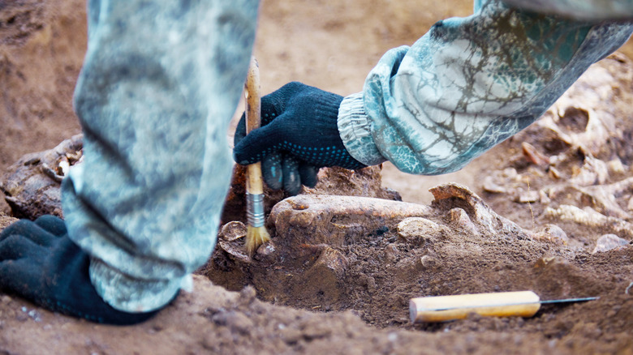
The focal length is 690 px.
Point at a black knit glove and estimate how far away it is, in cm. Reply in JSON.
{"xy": [294, 137], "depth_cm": 68.9}
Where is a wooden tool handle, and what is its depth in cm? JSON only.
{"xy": [252, 123], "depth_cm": 72.9}
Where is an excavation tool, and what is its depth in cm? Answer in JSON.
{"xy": [254, 168], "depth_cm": 73.3}
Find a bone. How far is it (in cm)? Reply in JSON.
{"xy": [338, 217], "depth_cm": 77.4}
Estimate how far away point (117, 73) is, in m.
0.489
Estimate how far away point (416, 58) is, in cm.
65.8
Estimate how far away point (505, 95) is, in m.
0.627
